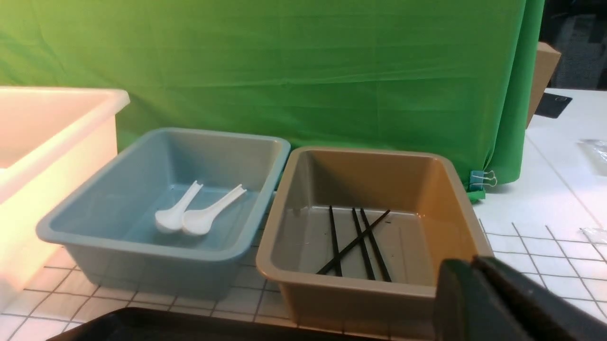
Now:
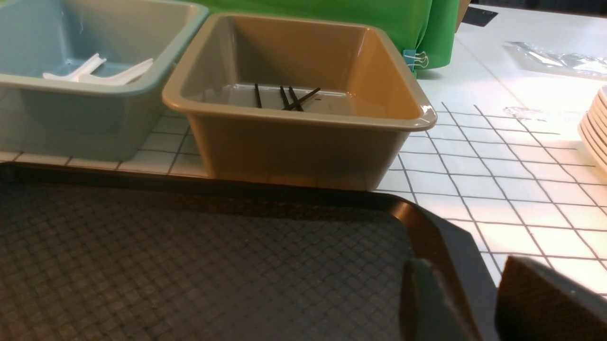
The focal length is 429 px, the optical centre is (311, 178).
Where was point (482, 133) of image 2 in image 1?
[554, 263]
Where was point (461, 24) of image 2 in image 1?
[532, 118]
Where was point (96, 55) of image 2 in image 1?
[195, 182]
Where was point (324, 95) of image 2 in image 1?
[394, 217]
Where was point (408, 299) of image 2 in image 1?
on the gripper
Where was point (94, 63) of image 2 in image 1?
[193, 191]
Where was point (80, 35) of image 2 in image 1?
[182, 164]
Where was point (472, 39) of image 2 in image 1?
[543, 135]
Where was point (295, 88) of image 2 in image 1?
[366, 209]
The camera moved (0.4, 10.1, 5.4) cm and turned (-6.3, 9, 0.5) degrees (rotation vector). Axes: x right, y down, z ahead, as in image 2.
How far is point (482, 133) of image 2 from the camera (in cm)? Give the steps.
Match in image 1: (554, 263)
Lens distortion: small
Without the rotation = (554, 263) rotated by (6.3, -9, -0.5) degrees = (469, 209)
Parallax in y = 209 - 133 = 76 px
Pixels from centre = 209 - 178 = 31 px
Depth = (focal length * move down - pixels from centre * move ahead) / parallax = (429 * 10.1 - 31 * 5.4) / 76 = (4332.9 - 167.4) / 76 = 4165.5 / 76 = 54.8 cm
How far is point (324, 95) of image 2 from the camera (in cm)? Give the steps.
Match in image 1: (394, 217)
Lens distortion: small
Without the rotation = (394, 217) rotated by (6.3, -9, -0.5) degrees = (325, 169)
Parallax in y = 169 - 95 = 74 px
Pixels from centre = 169 - 178 = -9 px
Depth = (focal length * move down - pixels from centre * move ahead) / parallax = (429 * 10.1 - (-9) * 5.4) / 74 = (4332.9 - (-48.6)) / 74 = 4381.5 / 74 = 59.2 cm
